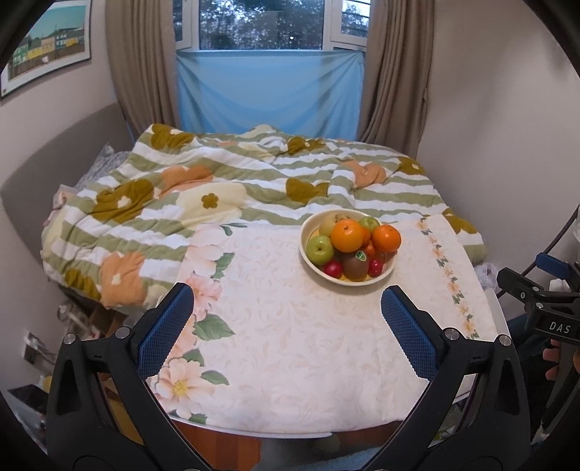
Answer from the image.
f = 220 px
The estimated depth of the striped flowered quilt at 121,241 from the camera is 67 cm.
The real width of the green apple at 319,250 is roughly 5 cm.
A string stretched from the bowl at 311,224 to the green apple at 319,250 would measure 10 cm.
Ranking the bowl at 311,224 and the green apple at 319,250 by depth, the farther comes out as the bowl.
